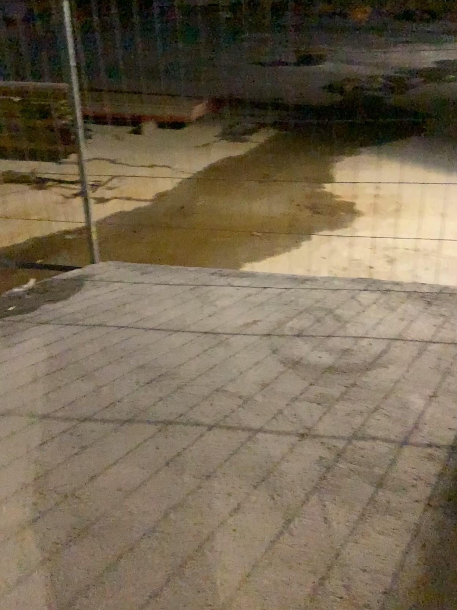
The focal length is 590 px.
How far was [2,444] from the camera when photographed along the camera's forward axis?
210cm

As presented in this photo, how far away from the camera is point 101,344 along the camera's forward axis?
2631 millimetres

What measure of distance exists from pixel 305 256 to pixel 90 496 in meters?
2.38

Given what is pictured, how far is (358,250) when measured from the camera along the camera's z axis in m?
3.82

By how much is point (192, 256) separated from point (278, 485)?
2.35 metres

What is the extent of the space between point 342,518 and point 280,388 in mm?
640

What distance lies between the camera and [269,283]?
3029 millimetres

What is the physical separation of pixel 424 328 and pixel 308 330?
494 mm

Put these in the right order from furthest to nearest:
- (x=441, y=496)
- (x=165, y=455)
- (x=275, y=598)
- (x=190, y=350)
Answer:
(x=190, y=350) > (x=165, y=455) > (x=441, y=496) > (x=275, y=598)

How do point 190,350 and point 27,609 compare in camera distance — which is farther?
point 190,350

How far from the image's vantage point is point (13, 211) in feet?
11.2

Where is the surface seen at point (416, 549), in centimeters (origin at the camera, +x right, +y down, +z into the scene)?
(50, 65, 158)

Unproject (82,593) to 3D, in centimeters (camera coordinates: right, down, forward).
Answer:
(-38, 75, 155)

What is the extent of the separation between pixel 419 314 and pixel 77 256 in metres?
2.22

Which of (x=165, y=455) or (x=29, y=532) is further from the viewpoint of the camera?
(x=165, y=455)

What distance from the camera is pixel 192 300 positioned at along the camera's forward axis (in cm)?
294

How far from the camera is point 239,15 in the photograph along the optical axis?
2.65 meters

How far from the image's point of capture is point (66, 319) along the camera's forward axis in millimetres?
2861

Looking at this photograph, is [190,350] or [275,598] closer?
[275,598]

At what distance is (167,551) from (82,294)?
68.1 inches

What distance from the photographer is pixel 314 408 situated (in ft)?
6.98

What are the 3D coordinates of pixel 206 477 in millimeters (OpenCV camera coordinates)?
(-69, 543, 1871)

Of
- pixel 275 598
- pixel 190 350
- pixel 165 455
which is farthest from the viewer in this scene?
pixel 190 350
